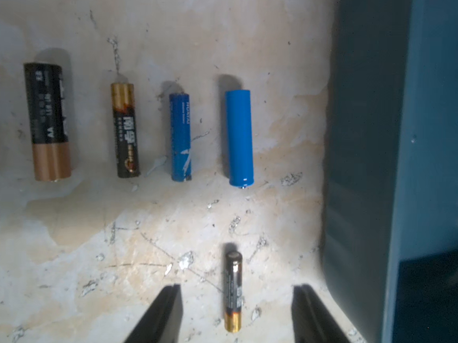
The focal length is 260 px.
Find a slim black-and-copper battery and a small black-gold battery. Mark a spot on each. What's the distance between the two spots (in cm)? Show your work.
Slim black-and-copper battery: pixel (123, 91), depth ≈ 12.5 cm
Small black-gold battery: pixel (233, 258), depth ≈ 15.1 cm
Gap across the image ≈ 9.8 cm
Depth gap = 15.1 - 12.5 = 2.6 cm
Total distance = √(gap across the image² + depth gap²) = √(9.8² + 2.6²) = 10.1 cm
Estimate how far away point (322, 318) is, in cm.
7.6
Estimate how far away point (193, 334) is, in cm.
15.8
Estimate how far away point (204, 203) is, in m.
0.151
